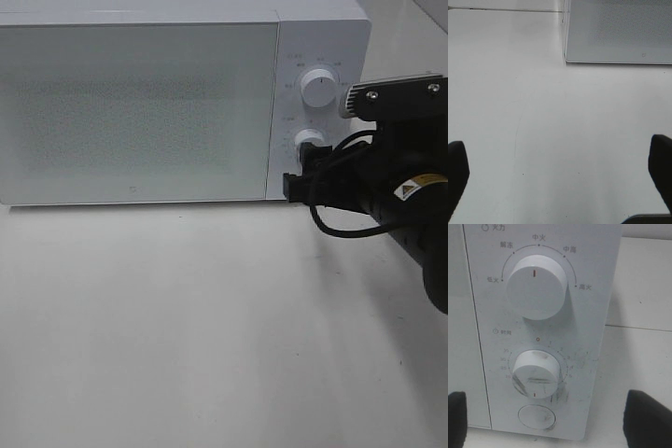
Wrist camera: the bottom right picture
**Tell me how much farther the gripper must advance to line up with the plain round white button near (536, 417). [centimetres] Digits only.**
10.6

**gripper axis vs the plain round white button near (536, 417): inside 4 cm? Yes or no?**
No.

